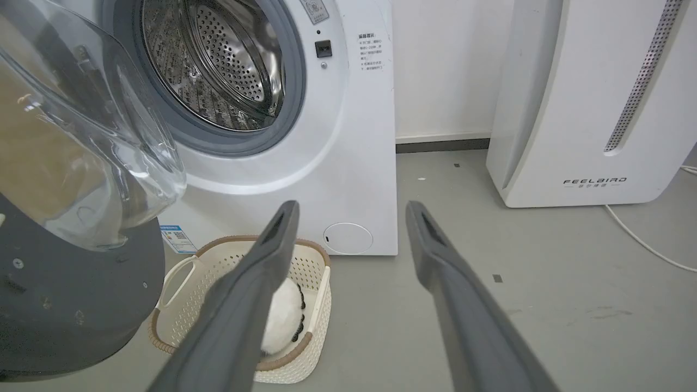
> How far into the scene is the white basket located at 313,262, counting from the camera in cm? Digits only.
55.2
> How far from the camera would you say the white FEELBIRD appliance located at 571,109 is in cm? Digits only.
52.1
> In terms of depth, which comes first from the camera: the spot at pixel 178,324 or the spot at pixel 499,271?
spot at pixel 178,324
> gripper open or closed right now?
It's open.
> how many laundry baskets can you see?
There is one laundry basket.
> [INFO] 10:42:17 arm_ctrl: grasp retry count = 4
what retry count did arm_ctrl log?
It logged a grasp retry count of 4.
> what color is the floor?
The floor is grey.
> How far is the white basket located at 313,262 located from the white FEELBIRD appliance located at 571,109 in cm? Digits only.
60.3
